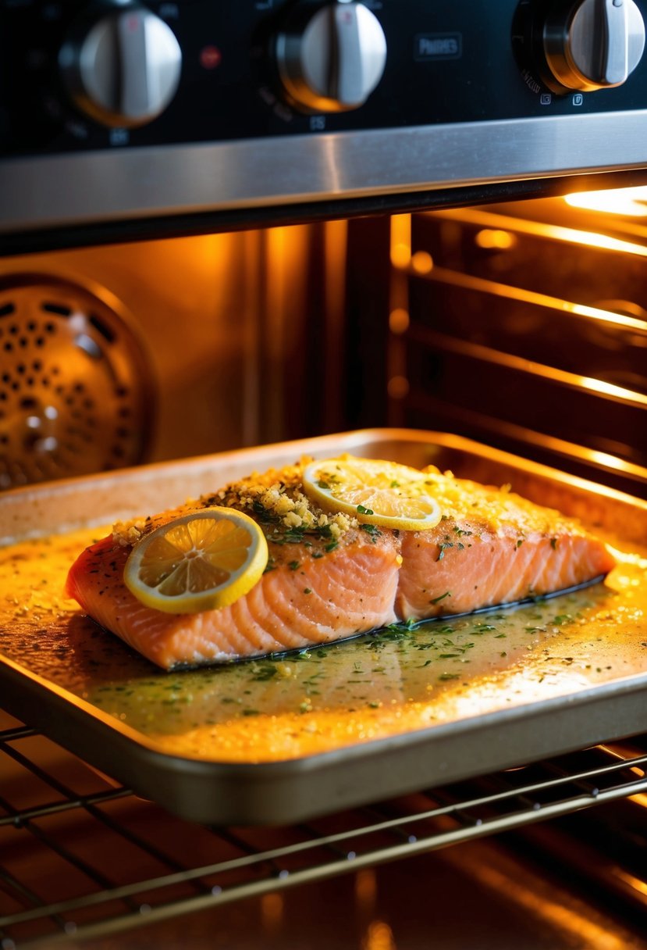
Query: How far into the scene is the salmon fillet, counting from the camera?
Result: 817 millimetres
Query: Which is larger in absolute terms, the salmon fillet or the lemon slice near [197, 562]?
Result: the salmon fillet
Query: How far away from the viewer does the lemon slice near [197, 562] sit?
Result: 794 millimetres
